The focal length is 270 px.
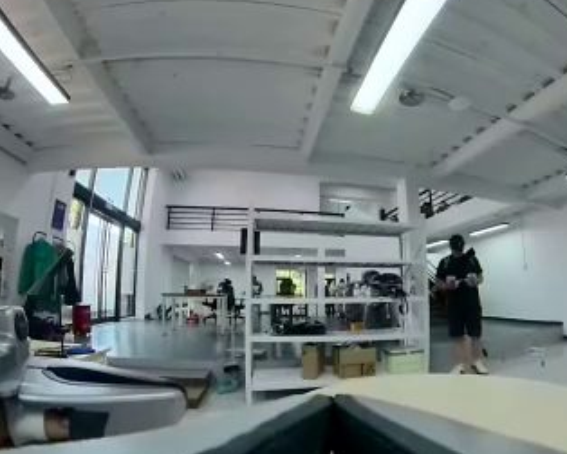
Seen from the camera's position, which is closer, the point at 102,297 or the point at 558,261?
the point at 558,261

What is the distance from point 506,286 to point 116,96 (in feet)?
23.974

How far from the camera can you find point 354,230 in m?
3.145

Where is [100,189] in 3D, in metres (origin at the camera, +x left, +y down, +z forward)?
(3.860, -0.851, 5.374)

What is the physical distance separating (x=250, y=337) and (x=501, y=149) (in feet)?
12.437

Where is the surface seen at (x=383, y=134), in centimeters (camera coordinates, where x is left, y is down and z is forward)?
(-114.9, -111.9, 300.4)

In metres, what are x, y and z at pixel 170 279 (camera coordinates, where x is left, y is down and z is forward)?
(2.534, 1.113, 5.897)

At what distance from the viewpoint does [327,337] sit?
2.549m

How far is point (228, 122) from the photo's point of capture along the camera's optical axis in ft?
9.754

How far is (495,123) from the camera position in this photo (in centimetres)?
233.0

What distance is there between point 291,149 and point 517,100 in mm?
2626

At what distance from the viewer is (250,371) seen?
93.95 inches

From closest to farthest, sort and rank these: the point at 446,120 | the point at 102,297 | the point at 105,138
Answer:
1. the point at 446,120
2. the point at 105,138
3. the point at 102,297

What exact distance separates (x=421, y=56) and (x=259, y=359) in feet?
11.932

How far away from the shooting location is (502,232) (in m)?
4.845

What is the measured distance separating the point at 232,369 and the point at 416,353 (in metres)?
2.091

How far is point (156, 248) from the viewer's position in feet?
19.617

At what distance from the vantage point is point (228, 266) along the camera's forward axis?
6040 mm

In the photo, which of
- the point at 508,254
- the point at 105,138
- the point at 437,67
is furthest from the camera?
the point at 508,254

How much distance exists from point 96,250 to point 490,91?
22.829ft

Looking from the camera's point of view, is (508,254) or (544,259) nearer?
(544,259)

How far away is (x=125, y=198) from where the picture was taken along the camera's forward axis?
602.4cm
